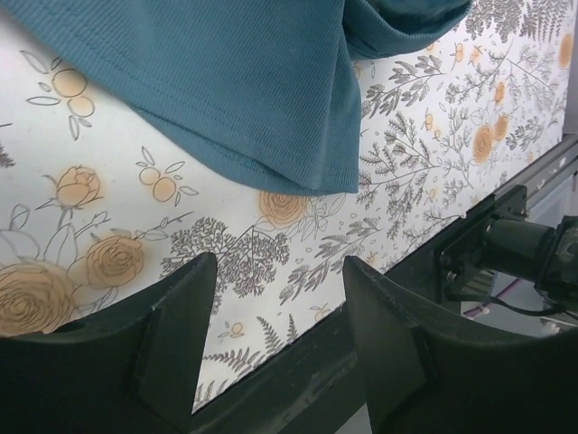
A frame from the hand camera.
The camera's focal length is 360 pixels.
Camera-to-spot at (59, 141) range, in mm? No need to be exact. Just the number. 149
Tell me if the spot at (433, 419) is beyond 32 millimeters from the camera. yes
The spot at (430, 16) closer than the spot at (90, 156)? no
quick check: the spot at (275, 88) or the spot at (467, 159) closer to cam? spot at (275, 88)
